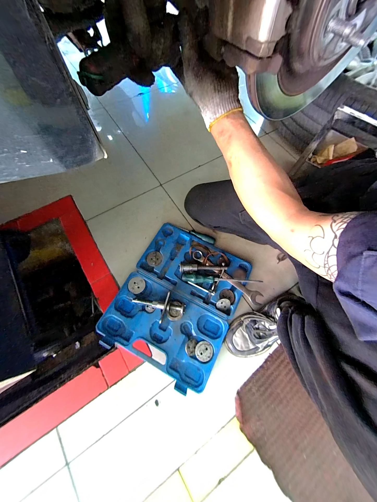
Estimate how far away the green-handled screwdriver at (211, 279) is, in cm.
50.5
